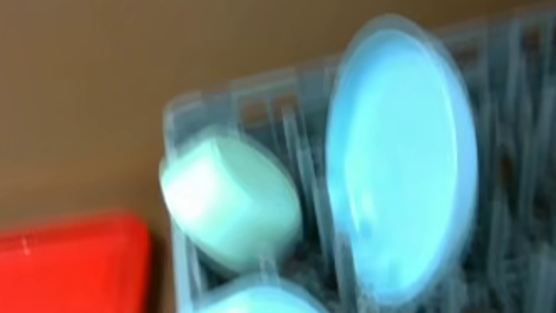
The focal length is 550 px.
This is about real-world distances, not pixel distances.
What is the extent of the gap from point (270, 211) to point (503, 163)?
0.21 meters

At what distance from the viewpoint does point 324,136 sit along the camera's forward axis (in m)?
0.54

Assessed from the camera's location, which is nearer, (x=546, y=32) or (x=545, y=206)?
(x=545, y=206)

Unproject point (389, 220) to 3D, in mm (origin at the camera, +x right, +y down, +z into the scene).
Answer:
(74, 43, 390)

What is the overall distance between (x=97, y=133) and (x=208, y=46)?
180 millimetres

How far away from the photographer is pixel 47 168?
65.9cm

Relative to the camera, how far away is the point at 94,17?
0.56 m

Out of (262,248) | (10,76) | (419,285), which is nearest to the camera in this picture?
(419,285)

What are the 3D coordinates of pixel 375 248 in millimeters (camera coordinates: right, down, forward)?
(65, 63, 391)

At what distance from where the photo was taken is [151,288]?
0.48m

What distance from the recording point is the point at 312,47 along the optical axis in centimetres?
61.5

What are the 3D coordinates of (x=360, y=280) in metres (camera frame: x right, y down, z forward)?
(0.053, 0.082, 0.381)

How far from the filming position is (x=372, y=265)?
1.259 feet

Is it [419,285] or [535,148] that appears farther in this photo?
[535,148]

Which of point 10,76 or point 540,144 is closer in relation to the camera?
point 540,144

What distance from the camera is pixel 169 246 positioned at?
51.9cm

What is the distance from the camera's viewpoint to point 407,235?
1.185 feet

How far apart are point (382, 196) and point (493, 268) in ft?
0.33

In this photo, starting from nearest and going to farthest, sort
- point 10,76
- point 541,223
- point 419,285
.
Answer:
point 419,285 < point 541,223 < point 10,76

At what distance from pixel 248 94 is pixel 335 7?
0.479 feet

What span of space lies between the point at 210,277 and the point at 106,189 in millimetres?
266

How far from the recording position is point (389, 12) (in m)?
0.60

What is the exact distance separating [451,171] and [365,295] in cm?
9.7
